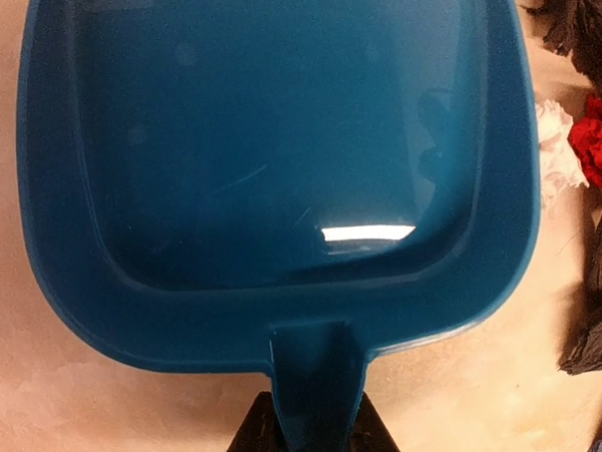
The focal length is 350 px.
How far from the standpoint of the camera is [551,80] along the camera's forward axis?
0.10 meters

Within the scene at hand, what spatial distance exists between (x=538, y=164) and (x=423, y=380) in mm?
79

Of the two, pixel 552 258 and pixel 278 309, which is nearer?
pixel 278 309

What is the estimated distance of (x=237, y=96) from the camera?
0.09 meters

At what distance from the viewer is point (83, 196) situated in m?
0.09

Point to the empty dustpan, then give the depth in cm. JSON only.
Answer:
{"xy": [276, 161], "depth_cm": 9.5}

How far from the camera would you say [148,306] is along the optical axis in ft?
0.28

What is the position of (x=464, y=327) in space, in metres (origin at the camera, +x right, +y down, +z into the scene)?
(0.039, 0.024, 0.075)

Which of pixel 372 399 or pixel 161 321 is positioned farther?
pixel 372 399

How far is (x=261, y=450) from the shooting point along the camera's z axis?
6.5 centimetres

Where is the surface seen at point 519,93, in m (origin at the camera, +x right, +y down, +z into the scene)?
(0.062, -0.038, 0.081)

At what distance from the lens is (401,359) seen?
10.7 cm

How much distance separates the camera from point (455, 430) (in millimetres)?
112

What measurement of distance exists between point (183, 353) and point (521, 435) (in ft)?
0.49

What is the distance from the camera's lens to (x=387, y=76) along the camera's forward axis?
3.72 inches

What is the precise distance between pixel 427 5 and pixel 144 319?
0.405 ft

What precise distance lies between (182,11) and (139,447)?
0.489 ft
